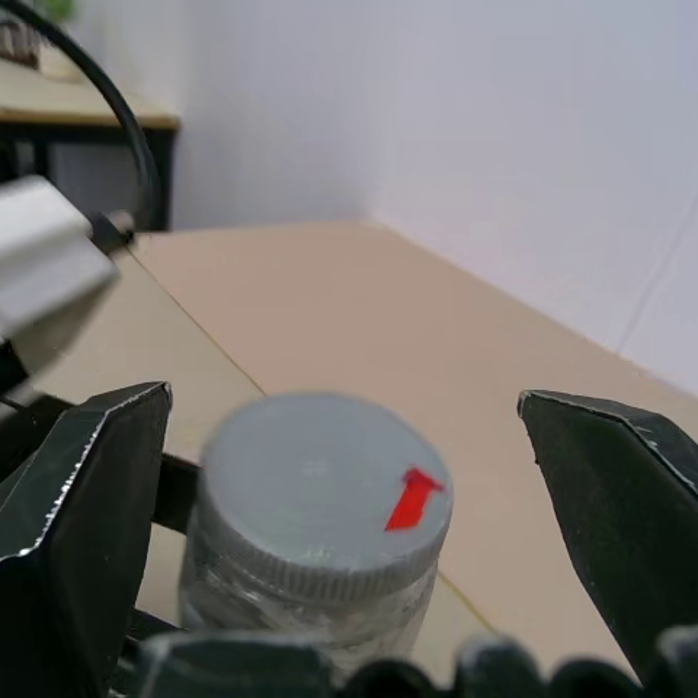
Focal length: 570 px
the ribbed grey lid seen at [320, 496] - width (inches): 1.8
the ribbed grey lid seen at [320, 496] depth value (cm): 10.5
